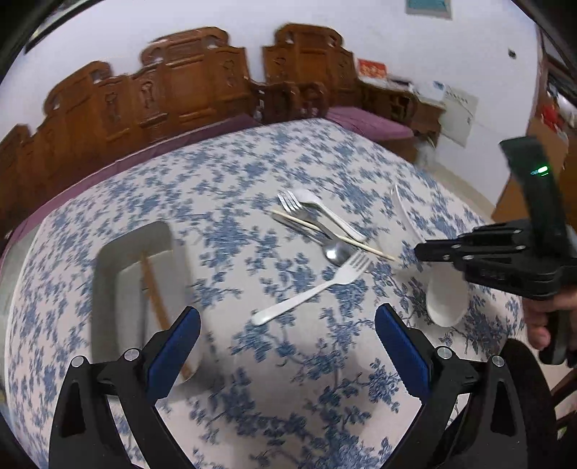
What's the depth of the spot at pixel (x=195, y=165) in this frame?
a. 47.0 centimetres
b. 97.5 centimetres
a.
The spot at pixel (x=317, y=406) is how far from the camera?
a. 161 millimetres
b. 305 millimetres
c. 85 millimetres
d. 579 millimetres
a.
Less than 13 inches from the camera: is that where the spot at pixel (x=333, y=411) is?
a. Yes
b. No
a.
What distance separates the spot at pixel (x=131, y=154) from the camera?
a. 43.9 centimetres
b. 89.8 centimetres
b.
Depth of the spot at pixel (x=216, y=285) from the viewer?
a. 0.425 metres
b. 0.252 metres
b.
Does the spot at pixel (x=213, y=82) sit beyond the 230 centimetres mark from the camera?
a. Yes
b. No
b.
